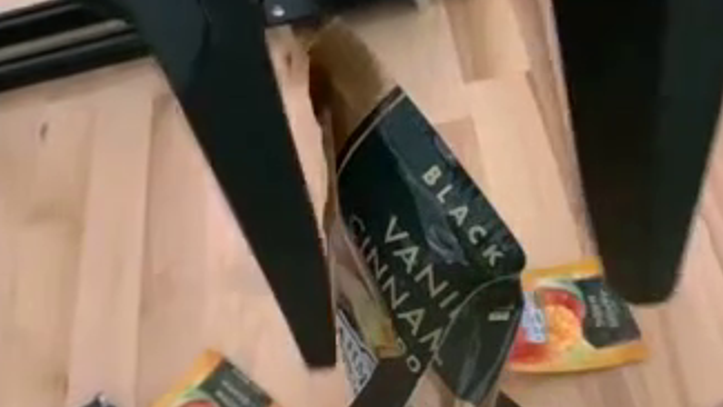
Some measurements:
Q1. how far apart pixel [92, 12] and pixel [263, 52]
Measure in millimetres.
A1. 579 millimetres.

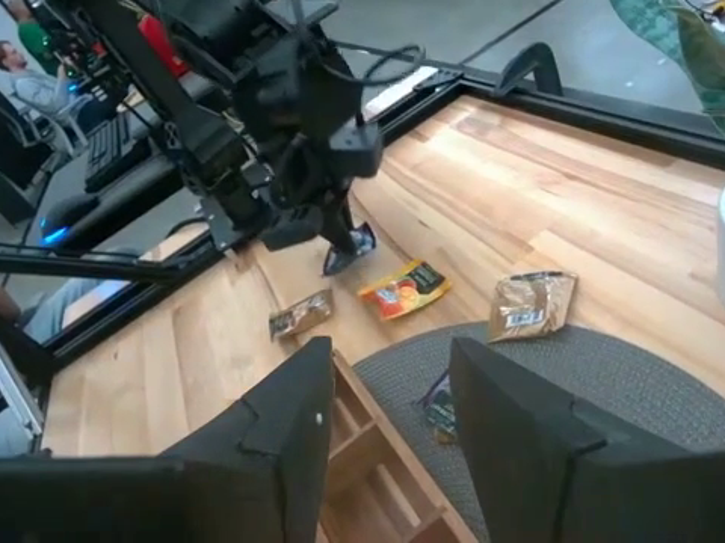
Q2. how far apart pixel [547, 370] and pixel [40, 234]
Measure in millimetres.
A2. 951 millimetres.

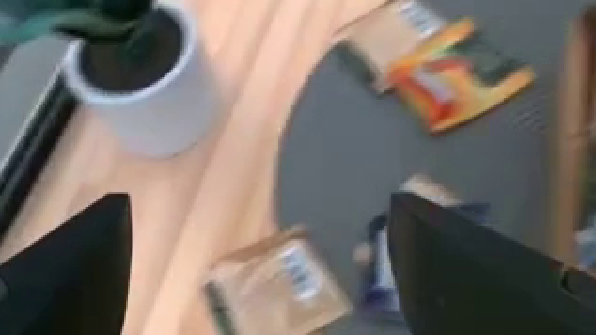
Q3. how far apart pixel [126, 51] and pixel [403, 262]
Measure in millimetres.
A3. 329 millimetres.

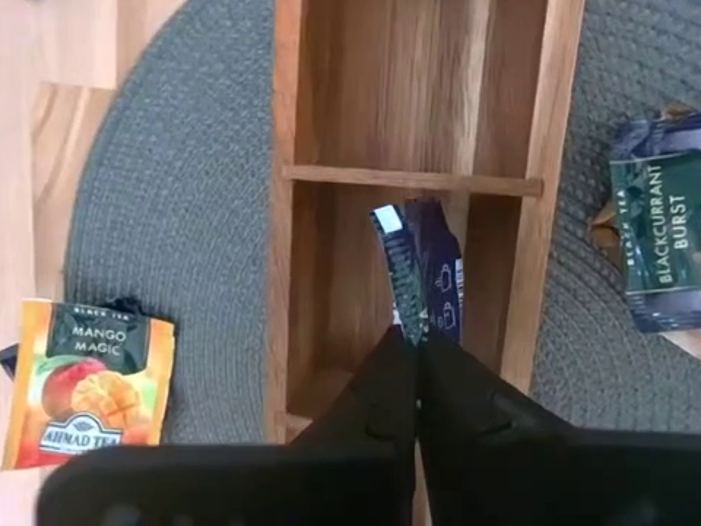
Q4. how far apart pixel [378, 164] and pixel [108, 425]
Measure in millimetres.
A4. 165 millimetres.

